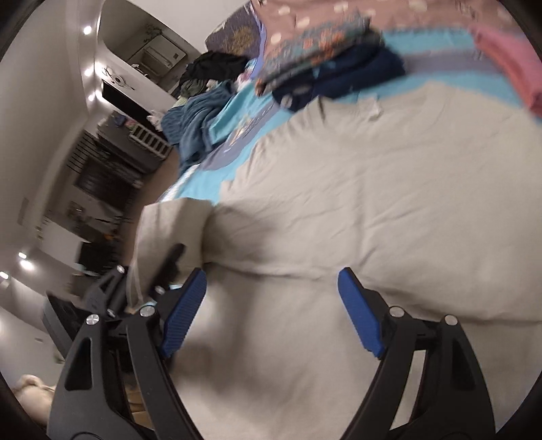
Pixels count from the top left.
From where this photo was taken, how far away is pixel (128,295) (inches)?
6.4 in.
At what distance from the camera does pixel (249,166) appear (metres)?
0.334 m.
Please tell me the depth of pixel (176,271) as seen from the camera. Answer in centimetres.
18.7 cm.
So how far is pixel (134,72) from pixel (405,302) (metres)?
3.374 m.
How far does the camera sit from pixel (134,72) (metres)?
1.916 m.
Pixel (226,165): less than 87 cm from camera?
Yes.
